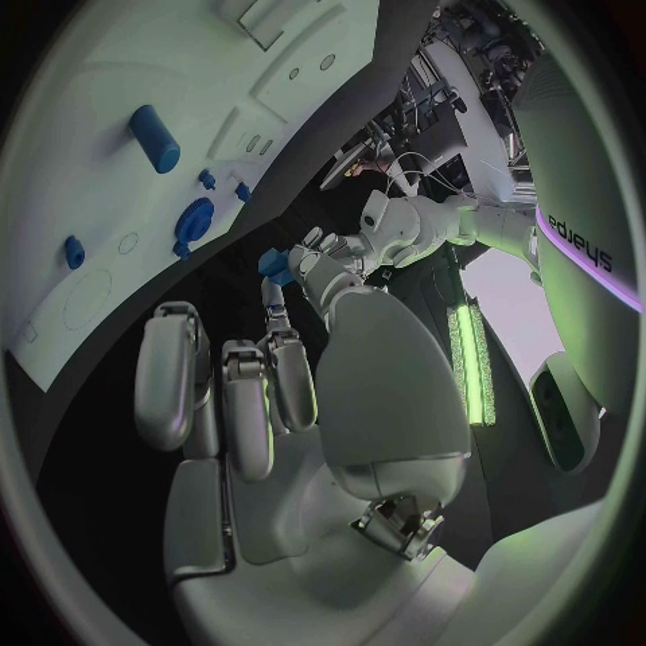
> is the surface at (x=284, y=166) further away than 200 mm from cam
Yep.
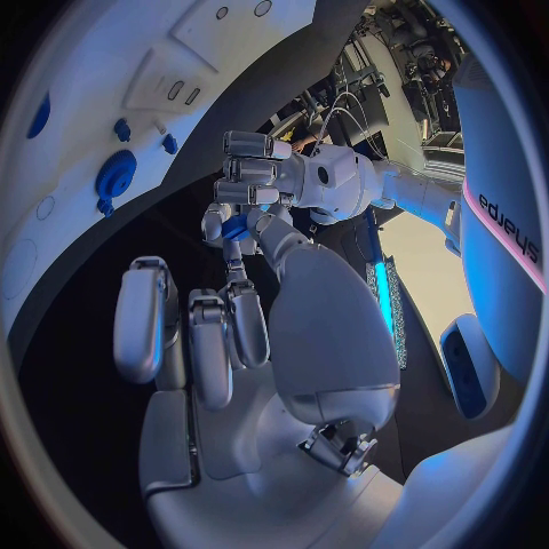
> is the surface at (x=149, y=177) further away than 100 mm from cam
Yep.
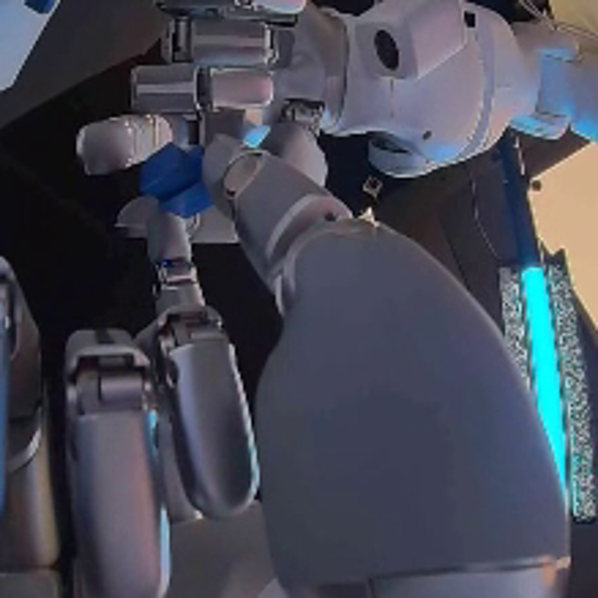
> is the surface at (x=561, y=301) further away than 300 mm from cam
Yep.
